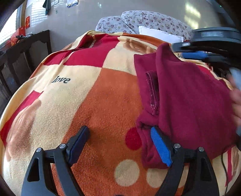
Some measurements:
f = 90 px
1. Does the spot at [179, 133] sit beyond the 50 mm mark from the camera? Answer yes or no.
yes
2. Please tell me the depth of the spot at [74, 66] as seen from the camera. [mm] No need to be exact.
The spot at [74, 66] sits about 188 mm away.
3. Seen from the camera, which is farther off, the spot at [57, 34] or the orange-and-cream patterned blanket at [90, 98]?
The spot at [57, 34], it's more distant.
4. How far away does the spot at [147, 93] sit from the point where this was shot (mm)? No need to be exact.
It's 128 mm away.
